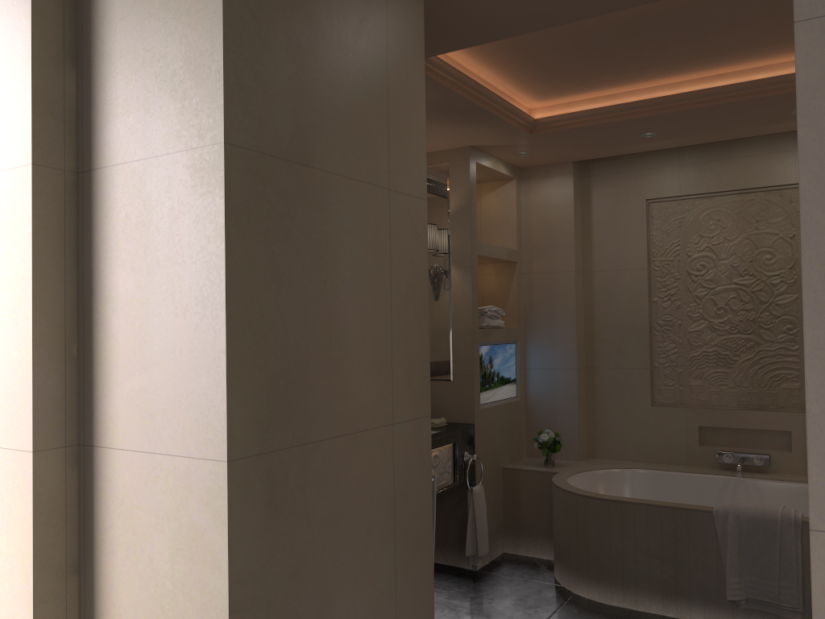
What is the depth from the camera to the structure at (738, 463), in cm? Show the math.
Edges: (717, 461), (769, 464)
Real span across the line of sight ~ 30.3 cm
Span in the image = sqrt((769 - 717)**2 + (464 - 461)**2) = 52 px
Focal length ~ 710 px
Distance = focal length * real span / span in the image = 710 * 30.3 / 52 = 413.7 cm
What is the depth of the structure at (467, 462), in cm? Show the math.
Edges: (465, 451), (470, 490)
Real span across the line of sight ~ 22.4 cm
Span in the image = sqrt((470 - 465)**2 + (490 - 451)**2) = 39 px
Distance = focal length * real span / span in the image = 710 * 22.4 / 39 = 407.8 cm
